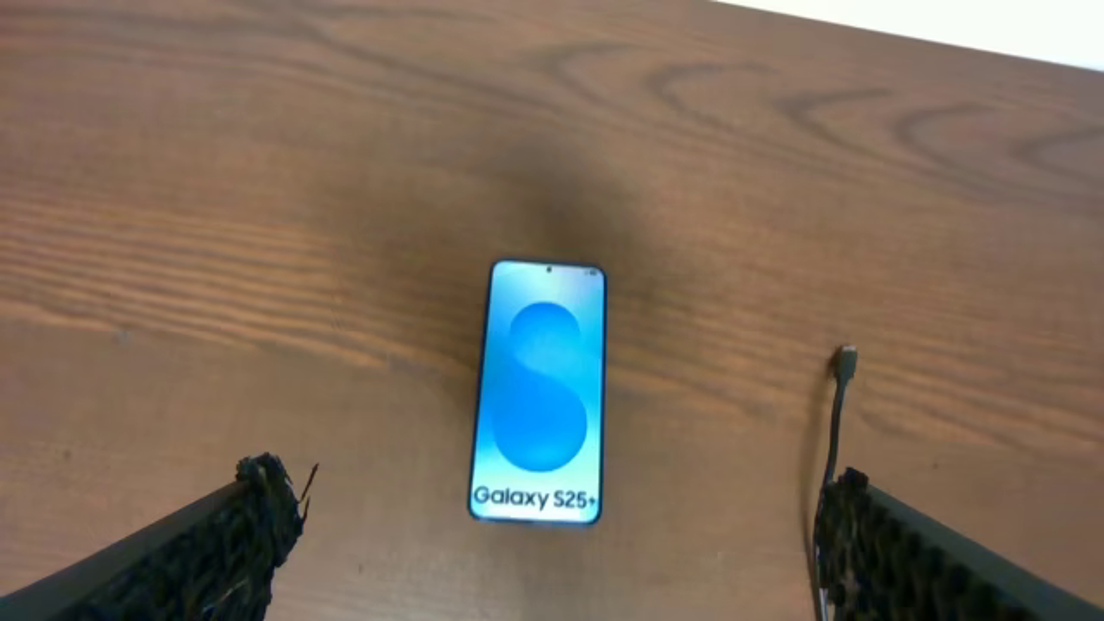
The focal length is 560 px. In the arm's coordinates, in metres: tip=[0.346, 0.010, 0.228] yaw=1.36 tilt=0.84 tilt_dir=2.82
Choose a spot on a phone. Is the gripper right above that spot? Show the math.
Phone: at (539, 440)
Going straight down, the gripper lands at: (502, 526)
Error right in the image ≈ 0.019 m
Error up in the image ≈ 0.046 m
Image right, in the arm's axes = (cos(yaw), sin(yaw)) = (cos(1.36), sin(1.36)) = (0.209, 0.978)
Image up, in the arm's axes = (-sin(yaw), cos(yaw)) = (-0.978, 0.209)
Move = error right * image right + error up * image up = 0.019 * (0.209, 0.978) + 0.046 * (-0.978, 0.209) = (-0.041, 0.028) m
New position = tip + move = (0.346, 0.010) + (-0.041, 0.028) = (0.305, 0.038) m
Distance to move = sqrt((-0.041)^2 + 0.028^2) = 0.050 m
Lined up (within 0.02 m)? 0.050 >= 0.02, so no
